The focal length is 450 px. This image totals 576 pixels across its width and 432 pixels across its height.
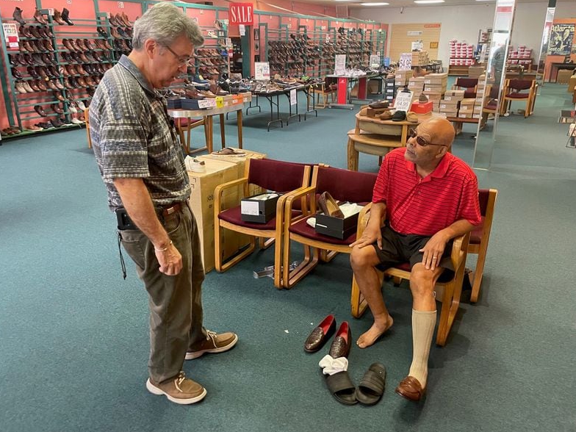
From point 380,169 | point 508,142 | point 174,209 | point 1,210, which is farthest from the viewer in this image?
point 508,142

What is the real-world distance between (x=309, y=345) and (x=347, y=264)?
3.63ft

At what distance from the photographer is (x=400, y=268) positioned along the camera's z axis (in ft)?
7.96

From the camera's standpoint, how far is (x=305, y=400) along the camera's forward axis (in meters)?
2.11

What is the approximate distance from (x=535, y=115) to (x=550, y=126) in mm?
1459

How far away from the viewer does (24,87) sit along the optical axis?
778cm

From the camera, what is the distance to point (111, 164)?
58.4 inches

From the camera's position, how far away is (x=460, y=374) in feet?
7.50

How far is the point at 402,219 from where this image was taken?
253 cm

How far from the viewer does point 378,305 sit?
251 cm

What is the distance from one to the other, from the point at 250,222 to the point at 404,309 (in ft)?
3.82

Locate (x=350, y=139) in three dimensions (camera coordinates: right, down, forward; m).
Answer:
(0.69, -0.85, 4.98)

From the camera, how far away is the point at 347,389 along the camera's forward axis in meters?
2.12

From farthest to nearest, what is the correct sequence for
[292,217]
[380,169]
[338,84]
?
1. [338,84]
2. [292,217]
3. [380,169]

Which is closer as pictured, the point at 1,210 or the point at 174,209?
the point at 174,209

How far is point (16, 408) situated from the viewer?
2049 mm

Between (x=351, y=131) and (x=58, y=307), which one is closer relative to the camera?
(x=58, y=307)

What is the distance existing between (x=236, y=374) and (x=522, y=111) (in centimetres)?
1071

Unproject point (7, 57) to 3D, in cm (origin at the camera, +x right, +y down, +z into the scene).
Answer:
(-468, -265, 745)

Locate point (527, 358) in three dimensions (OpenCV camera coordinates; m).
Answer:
(1.30, 0.77, 2.41)

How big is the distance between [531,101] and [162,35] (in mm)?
10851

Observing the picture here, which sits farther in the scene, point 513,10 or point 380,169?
point 513,10

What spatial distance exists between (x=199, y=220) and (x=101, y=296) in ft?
2.68
